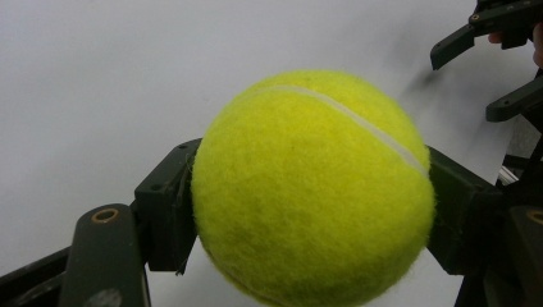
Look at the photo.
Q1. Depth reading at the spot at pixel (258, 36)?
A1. 25.3 centimetres

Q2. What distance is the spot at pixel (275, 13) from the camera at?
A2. 26.9 centimetres

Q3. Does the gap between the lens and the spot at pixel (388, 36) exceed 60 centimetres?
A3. No

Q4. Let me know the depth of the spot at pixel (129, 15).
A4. 22.4 centimetres

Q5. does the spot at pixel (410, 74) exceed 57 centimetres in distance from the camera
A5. No

